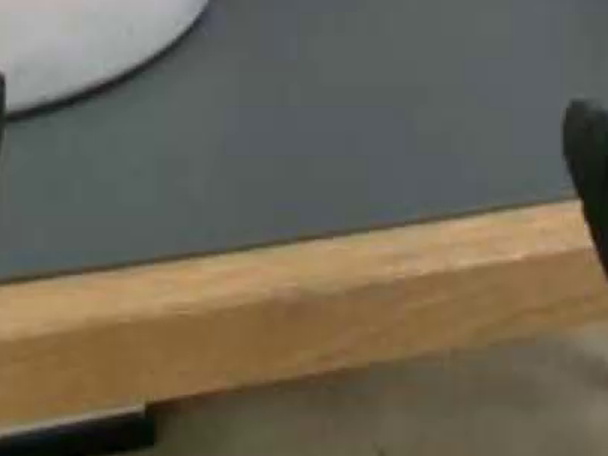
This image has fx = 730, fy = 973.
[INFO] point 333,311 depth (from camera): 198 mm
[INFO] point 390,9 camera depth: 292 mm
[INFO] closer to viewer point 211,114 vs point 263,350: Point 263,350
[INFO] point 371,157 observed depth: 225 mm
